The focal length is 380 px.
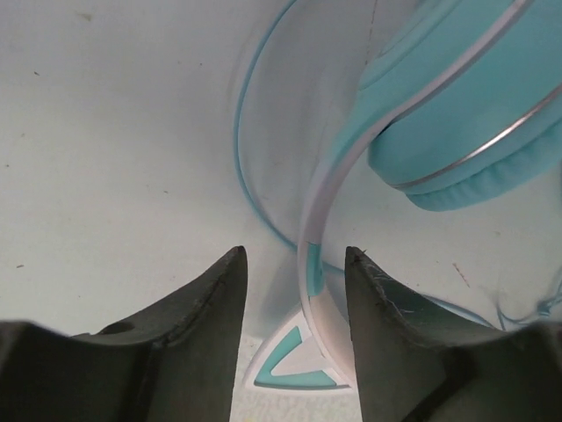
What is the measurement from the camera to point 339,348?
16.0 cm

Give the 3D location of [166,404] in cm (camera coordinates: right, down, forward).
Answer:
(-2.0, 3.3, 6.5)

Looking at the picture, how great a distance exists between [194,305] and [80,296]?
0.419ft

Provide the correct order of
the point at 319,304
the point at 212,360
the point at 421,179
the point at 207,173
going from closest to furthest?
1. the point at 212,360
2. the point at 421,179
3. the point at 319,304
4. the point at 207,173

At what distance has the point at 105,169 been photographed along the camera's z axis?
17.6 centimetres

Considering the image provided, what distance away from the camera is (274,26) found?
0.539 feet

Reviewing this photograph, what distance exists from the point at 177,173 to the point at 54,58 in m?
0.071

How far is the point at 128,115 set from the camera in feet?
0.564

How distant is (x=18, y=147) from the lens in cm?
17.5

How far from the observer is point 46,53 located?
167 mm

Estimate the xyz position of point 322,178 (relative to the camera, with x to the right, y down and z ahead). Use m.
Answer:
(0.015, -0.011, 0.130)

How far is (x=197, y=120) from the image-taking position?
172 mm

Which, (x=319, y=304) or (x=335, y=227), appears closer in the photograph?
(x=319, y=304)

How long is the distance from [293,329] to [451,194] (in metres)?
0.090

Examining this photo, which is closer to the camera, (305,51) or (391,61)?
(391,61)

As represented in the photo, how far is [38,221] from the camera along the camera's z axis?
7.12 inches

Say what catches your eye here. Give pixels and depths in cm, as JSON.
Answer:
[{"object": "cat ear", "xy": [298, 367], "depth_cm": 16.8}, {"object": "headband", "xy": [317, 220], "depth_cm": 13.6}]

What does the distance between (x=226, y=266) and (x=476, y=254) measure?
0.131 m
